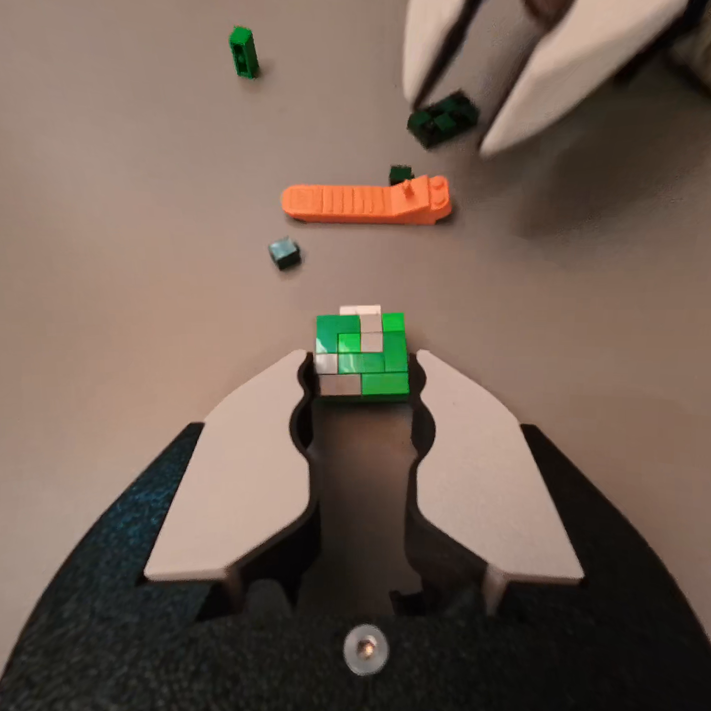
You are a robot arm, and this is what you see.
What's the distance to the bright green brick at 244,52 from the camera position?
19.5cm.

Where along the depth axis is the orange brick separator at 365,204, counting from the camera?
17.4cm.

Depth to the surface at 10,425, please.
14.2cm.

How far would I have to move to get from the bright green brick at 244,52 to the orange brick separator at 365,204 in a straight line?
9.9cm.

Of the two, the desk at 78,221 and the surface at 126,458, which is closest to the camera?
The surface at 126,458.

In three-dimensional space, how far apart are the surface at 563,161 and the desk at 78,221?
22.5cm.

